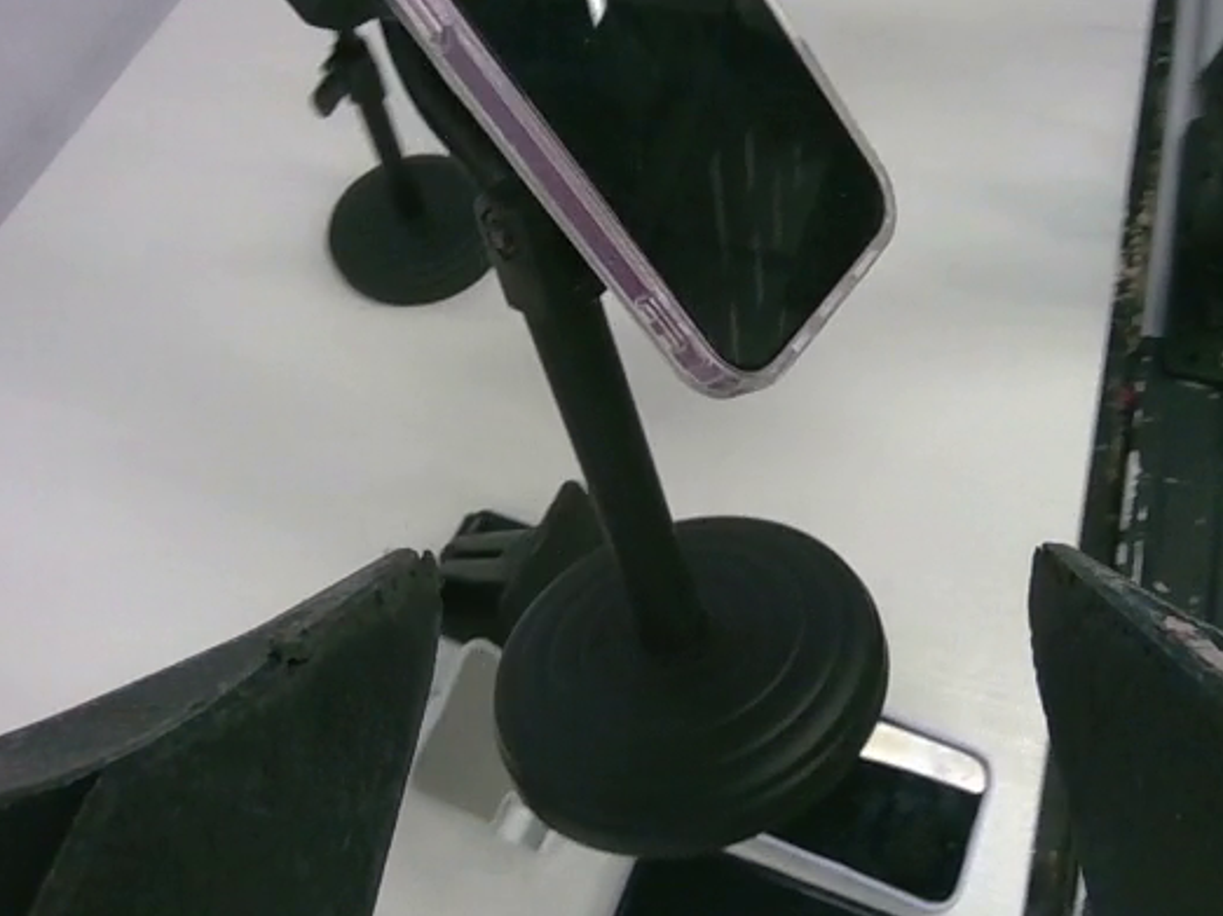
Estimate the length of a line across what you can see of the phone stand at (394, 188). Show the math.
Actual size ≈ 15.3 cm
Opposite edges: (367, 45), (417, 303)
Apparent size = √((417 - 367)² + (303 - 45)²) = 263 px
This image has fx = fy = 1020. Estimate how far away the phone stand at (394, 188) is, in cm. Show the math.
Distance = focal length · actual size / apparent size = 1020 · 15.3 / 263 = 59.3 cm
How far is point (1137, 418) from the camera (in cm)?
55.6
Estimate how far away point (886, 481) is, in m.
0.544
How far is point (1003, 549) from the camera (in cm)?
52.4
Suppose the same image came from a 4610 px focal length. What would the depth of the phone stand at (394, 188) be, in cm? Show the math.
Distance = focal length · actual size / apparent size = 4610 · 15.3 / 263 = 268.2 cm
